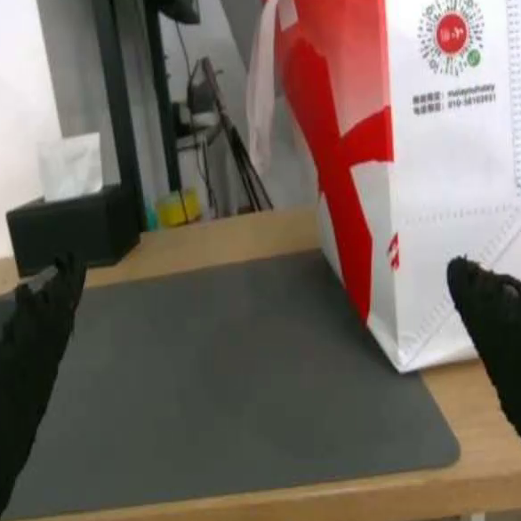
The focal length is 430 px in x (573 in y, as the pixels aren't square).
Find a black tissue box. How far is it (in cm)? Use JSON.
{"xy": [93, 226], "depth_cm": 75.5}
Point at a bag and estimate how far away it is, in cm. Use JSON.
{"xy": [469, 86], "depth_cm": 31.4}
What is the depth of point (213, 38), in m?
2.903
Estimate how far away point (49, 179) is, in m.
0.831
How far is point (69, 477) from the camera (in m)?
0.338
